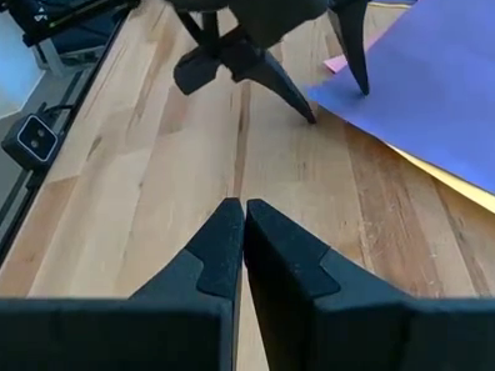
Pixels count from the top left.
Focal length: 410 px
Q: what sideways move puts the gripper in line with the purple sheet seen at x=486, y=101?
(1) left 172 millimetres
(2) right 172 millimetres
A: (2) right 172 millimetres
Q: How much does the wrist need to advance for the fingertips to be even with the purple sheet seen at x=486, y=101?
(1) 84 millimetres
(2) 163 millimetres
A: (2) 163 millimetres
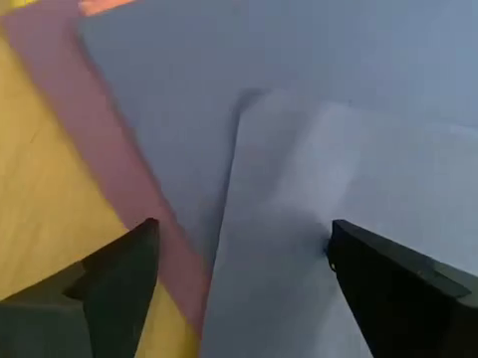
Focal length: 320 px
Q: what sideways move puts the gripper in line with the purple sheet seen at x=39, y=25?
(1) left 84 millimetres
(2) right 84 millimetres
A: (1) left 84 millimetres
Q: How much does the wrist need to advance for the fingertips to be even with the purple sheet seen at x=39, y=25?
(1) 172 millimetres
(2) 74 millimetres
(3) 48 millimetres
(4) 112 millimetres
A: (3) 48 millimetres
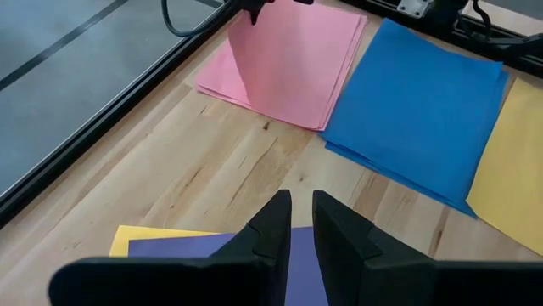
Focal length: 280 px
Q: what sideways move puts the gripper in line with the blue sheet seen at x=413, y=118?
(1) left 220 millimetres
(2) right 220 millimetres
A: (2) right 220 millimetres
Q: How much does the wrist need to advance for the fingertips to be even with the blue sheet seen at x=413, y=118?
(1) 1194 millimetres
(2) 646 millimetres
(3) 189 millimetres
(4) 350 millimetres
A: (4) 350 millimetres
